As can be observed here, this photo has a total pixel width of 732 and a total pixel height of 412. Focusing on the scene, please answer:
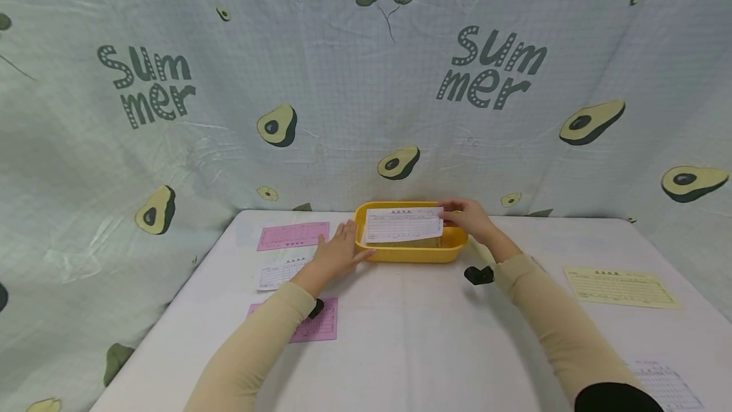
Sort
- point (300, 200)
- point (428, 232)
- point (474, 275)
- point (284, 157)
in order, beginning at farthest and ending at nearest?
point (300, 200)
point (284, 157)
point (428, 232)
point (474, 275)

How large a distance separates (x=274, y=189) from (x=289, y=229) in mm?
121

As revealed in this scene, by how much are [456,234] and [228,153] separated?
1.843 ft

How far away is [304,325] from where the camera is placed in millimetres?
481

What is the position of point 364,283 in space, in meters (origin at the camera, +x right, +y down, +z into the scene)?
(-0.009, 0.171, 0.551)

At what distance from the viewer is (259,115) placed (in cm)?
54.8

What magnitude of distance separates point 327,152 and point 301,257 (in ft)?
0.873

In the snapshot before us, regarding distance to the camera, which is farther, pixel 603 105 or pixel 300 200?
pixel 300 200

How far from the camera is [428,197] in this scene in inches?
26.46

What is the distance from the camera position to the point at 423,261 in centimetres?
58.3

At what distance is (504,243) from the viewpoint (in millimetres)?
455

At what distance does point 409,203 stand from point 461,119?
0.700 feet

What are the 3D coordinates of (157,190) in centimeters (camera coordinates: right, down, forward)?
(-37.3, -3.2, 48.3)

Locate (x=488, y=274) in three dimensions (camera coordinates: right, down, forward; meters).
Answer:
(0.196, 0.123, 0.449)

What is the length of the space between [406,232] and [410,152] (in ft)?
0.627

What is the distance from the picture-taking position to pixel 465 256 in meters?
0.587

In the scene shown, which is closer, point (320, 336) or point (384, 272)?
point (320, 336)

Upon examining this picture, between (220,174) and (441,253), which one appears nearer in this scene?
(441,253)

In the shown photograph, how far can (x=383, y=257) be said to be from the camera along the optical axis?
576 mm

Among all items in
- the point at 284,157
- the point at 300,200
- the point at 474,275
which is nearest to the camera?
the point at 474,275

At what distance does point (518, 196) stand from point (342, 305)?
0.492 meters

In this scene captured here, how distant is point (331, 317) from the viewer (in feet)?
1.620

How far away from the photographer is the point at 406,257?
0.575 m
